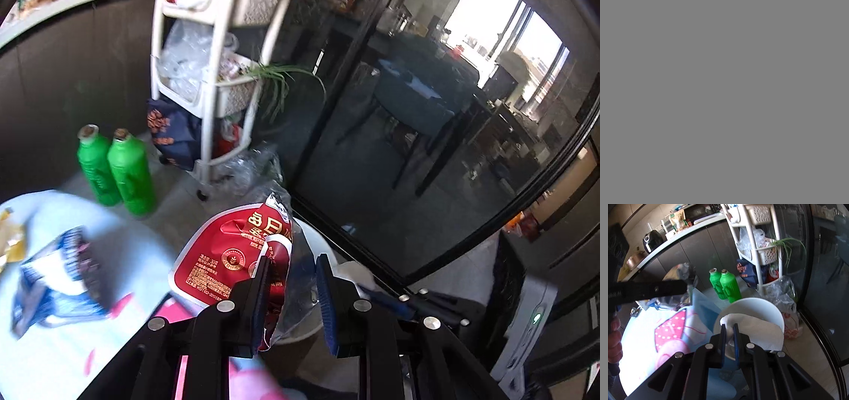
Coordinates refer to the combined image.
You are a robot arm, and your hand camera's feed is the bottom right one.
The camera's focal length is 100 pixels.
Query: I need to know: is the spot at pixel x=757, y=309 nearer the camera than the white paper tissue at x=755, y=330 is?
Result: no
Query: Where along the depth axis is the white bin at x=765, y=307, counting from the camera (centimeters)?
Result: 29.9 cm
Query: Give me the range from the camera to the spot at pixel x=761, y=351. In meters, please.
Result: 0.069 m
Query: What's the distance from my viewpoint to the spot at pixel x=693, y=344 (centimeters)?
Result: 17.4 cm
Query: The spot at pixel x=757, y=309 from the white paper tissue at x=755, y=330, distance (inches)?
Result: 8.3 in
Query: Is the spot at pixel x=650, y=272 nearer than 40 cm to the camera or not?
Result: no
